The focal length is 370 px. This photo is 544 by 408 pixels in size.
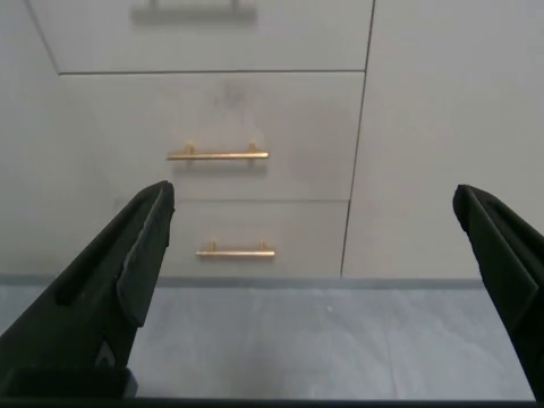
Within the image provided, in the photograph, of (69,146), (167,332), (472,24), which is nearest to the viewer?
(472,24)

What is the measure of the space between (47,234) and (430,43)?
0.694 m

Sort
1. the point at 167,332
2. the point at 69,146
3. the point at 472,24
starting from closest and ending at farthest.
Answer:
the point at 472,24, the point at 69,146, the point at 167,332

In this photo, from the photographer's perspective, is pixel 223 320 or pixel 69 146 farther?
pixel 223 320

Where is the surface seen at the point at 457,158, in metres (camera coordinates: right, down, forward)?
(0.269, -0.067, 0.525)

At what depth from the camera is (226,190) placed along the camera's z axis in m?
0.584

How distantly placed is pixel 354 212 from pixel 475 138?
8.20 inches

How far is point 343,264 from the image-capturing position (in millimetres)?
696

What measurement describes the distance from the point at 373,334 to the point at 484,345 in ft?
0.728

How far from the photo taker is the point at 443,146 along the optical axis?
51.2 centimetres

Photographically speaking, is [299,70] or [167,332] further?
[167,332]

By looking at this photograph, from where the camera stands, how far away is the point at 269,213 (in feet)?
2.007

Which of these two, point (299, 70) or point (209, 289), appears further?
point (209, 289)

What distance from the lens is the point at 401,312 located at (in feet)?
2.552

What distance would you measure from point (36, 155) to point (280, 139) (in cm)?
36.7

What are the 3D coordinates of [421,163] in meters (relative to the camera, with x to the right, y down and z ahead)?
(0.219, -0.059, 0.533)

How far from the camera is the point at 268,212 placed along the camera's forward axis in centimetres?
61.0

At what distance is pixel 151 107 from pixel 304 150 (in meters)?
0.213

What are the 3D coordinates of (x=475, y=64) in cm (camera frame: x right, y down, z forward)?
(24.4, -16.8, 43.1)

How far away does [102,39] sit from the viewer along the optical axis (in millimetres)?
440

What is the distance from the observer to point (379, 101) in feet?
1.541

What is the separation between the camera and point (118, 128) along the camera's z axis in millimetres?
520

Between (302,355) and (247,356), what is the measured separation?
0.106 m
